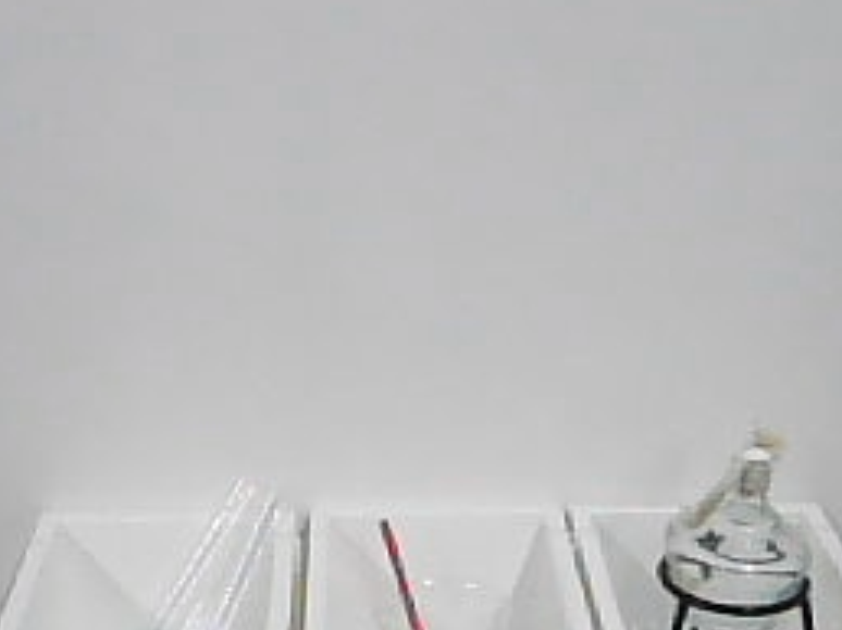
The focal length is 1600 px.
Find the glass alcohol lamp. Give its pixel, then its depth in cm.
(726, 582), 86.1 cm
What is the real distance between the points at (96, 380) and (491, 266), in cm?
23.9
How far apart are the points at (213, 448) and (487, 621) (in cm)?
19.6
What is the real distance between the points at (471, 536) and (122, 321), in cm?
24.4
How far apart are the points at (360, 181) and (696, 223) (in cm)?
19.3
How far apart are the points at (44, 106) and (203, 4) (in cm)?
10.3
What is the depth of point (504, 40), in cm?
87.1
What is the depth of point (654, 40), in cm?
87.4
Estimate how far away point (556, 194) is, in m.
0.91
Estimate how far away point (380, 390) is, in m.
0.95
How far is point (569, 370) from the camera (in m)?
0.95
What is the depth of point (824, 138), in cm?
90.1
